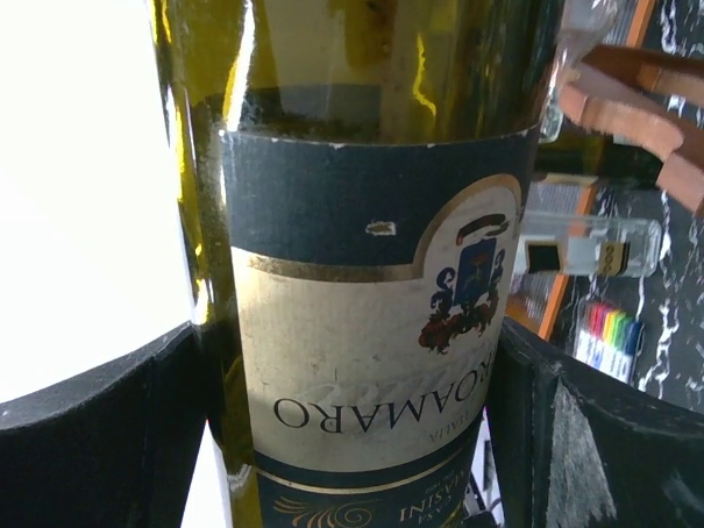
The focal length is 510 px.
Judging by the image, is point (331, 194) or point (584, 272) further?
point (584, 272)

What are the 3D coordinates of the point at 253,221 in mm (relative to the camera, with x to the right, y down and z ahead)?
(-16, -7, 82)

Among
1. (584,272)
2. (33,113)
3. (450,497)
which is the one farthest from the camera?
(33,113)

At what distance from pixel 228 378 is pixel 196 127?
5.0 cm

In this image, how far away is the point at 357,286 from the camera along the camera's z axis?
83 mm

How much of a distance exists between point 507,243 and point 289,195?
4.3 centimetres

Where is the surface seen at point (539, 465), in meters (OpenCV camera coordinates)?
(0.034, 0.036, 0.089)

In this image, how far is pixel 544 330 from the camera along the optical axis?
2.393 feet

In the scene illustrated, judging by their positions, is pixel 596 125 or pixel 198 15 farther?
pixel 596 125

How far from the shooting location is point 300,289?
0.084 metres

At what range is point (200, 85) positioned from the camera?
3.03 inches

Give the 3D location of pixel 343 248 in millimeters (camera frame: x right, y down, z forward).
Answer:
(-1, -2, 80)

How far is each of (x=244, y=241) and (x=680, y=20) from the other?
2.042 feet

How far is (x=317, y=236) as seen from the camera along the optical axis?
80 millimetres

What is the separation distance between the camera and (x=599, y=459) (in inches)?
2.56

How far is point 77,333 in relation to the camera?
0.841 meters

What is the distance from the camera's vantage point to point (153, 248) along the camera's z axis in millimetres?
854

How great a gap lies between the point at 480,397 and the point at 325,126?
0.070 metres

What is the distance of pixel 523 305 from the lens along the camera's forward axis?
813 millimetres

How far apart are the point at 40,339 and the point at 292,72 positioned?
3.018ft

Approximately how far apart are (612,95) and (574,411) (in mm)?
233

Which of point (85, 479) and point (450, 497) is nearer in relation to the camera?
point (85, 479)

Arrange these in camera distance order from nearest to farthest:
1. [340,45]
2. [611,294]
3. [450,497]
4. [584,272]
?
[340,45] → [450,497] → [584,272] → [611,294]
